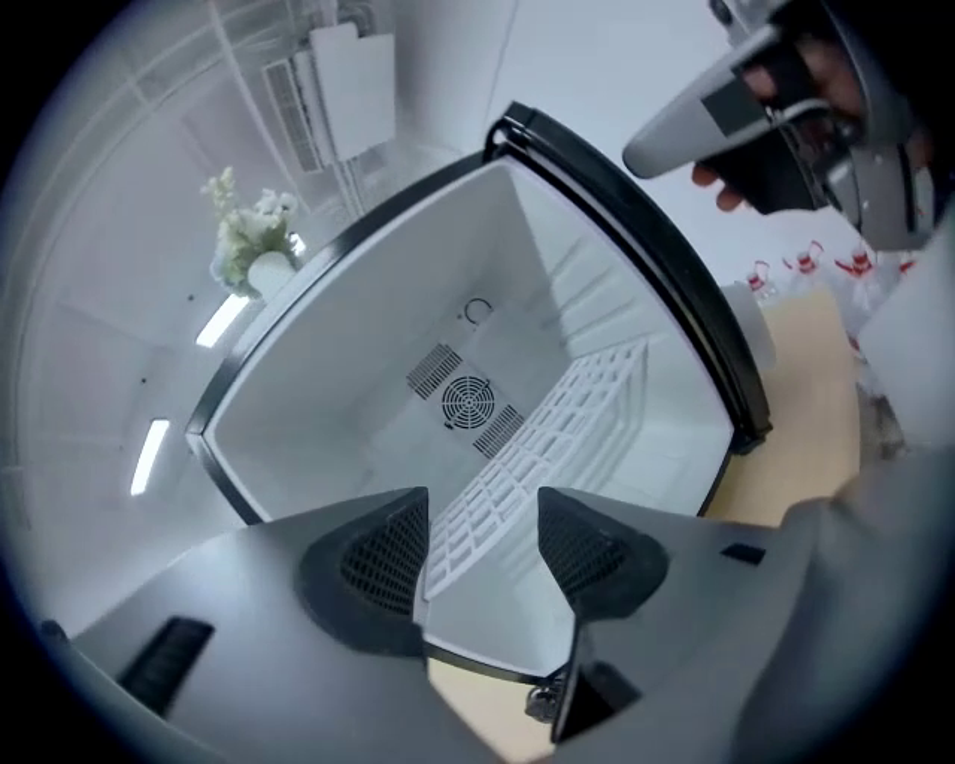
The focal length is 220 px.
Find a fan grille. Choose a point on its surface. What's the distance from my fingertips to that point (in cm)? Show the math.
Where the fingertips would meet: pixel (495, 480), depth: about 11.0 cm
Fan grille: pixel (469, 396), depth: about 34.6 cm
Forward = object depth - fingertip depth = 34.6 - 11.0 = 23.6 cm
Right of the fingertips: about -2.5 cm
Down from the fingertips: about -2.3 cm
Straight-line distance = sqrt(forward^2 + right^2 + down^2) = sqrt(23.6^2 + (-2.5)^2 + (-2.3)^2) = 23.8 cm
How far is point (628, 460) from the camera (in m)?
0.298
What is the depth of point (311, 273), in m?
0.132
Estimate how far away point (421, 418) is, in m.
0.333
